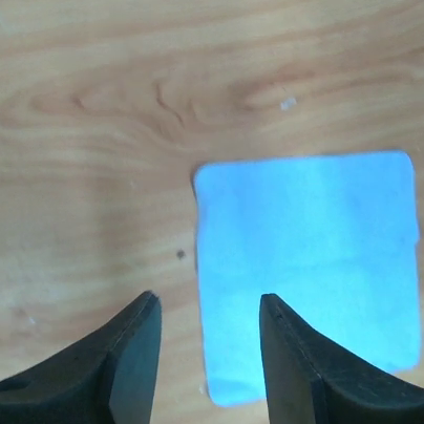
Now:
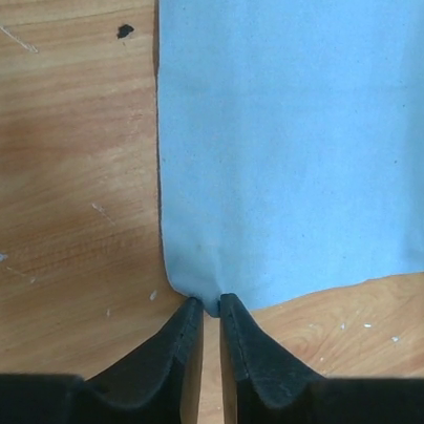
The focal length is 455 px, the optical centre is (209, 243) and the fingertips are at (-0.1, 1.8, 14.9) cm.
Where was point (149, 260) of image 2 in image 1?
[197, 370]
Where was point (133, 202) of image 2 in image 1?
[187, 337]
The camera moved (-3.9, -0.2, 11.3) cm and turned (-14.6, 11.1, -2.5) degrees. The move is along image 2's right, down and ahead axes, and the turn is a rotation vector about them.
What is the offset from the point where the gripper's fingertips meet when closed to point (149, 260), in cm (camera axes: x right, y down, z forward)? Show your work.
Match in image 1: (197, 370)
Lens distortion: small
Without the rotation = (197, 370) rotated by (14.6, -11.1, 2.5) degrees = (106, 250)
Parallax in x = 106 − 149 = -43 px
Pixels from centre = 106 − 209 = -103 px
Depth = (focal length × move right − pixels from centre × move ahead) ÷ parallax = (455 × (-3.9) − (-103) × 11.3) ÷ (-43) = (-1774.5 − (-1163.9)) ÷ (-43) = -610.6 ÷ (-43) = 14.2 cm
Right of the camera = (x − centre x) × depth ÷ focal length = (149 − 209) × 14.2 ÷ 455 = -1.9 cm
Down from the camera = (y − centre y) × depth ÷ focal length = (260 − 243) × 14.2 ÷ 455 = 0.5 cm
From the fingertips = (right, down, depth) − fingertips = (-1.9, 0.5, 14.2) − (-0.1, 1.8, 14.9) = (-1.8, -1.3, -0.7) cm
Would the fingertips close on that exact spot? maybe
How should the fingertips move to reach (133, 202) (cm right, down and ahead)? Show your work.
Match in image 1: (187, 337)
Lens distortion: small
Without the rotation = (187, 337) rotated by (14.6, -11.1, 2.5) degrees = (96, 217)
Parallax in x = 96 − 133 = -37 px
Pixels from centre = 96 − 209 = -113 px
Depth = (focal length × move right − pixels from centre × move ahead) ÷ parallax = (455 × (-3.9) − (-113) × 11.3) ÷ (-37) = (-1774.5 − (-1276.9)) ÷ (-37) = -497.6 ÷ (-37) = 13.4 cm
Right of the camera = (x − centre x) × depth ÷ focal length = (133 − 209) × 13.4 ÷ 455 = -2.2 cm
Down from the camera = (y − centre y) × depth ÷ focal length = (202 − 243) × 13.4 ÷ 455 = -1.2 cm
From the fingertips = (right, down, depth) − fingertips = (-2.2, -1.2, 13.4) − (-0.1, 1.8, 14.9) = (-2.1, -3.0, -1.5) cm
Would the fingertips close on that exact spot? no
